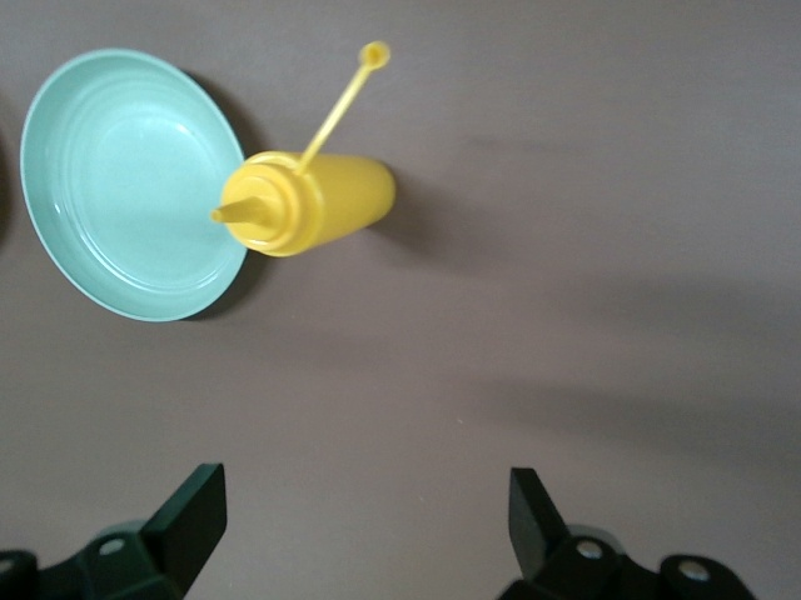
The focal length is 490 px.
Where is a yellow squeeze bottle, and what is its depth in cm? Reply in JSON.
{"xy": [288, 203], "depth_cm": 20.9}
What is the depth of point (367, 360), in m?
0.385
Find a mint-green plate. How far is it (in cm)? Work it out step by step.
Position in the image: (132, 153)
Edges: (129, 50), (135, 317)
Span in pixels = √((135 - 129)² + (317 - 50)²) = 267 px
True span ≈ 19.9 cm
Depth = focal length · true span / span in pixels = 490 · 19.9 / 267 = 36.5 cm
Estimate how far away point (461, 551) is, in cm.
41.5
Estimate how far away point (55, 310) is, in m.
0.440
